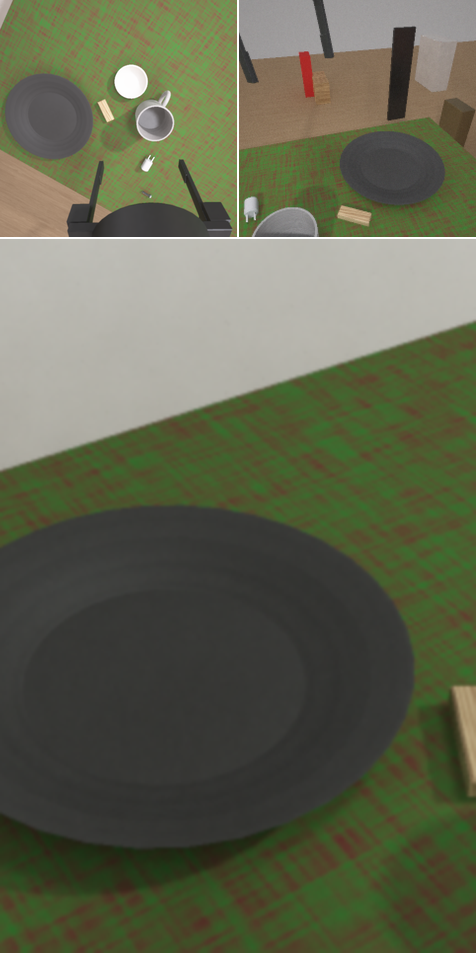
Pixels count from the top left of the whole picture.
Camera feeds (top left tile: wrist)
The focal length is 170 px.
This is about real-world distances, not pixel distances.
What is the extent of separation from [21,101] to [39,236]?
1.860 meters

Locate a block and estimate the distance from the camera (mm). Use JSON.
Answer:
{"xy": [105, 110], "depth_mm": 465}

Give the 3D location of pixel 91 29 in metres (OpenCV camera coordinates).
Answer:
(-0.066, -0.221, 0.430)

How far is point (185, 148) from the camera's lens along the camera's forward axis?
1.607ft

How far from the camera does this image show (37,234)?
1755mm

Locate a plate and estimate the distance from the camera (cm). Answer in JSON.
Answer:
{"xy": [49, 116], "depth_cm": 48.8}

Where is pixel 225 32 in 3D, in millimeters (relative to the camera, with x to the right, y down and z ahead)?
(264, -213, 410)

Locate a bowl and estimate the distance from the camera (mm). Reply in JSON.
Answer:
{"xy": [131, 81], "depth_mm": 450}

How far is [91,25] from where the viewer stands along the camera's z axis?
42.8cm

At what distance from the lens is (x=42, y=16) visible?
430mm

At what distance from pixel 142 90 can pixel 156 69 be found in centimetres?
6.6

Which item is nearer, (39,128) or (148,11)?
(148,11)

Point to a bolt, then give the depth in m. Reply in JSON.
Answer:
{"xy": [146, 194], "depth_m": 0.526}

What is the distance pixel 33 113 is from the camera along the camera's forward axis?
19.24 inches

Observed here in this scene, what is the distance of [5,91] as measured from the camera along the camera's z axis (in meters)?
0.482

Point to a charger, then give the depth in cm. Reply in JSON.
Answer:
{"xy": [147, 164], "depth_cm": 48.4}

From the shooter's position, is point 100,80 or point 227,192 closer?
point 100,80

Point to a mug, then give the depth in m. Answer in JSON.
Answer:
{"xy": [154, 118], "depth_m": 0.470}

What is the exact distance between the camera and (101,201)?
551mm

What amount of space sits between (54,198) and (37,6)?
164.0 centimetres

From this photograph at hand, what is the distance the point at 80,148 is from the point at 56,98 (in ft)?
0.503

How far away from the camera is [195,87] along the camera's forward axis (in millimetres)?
447
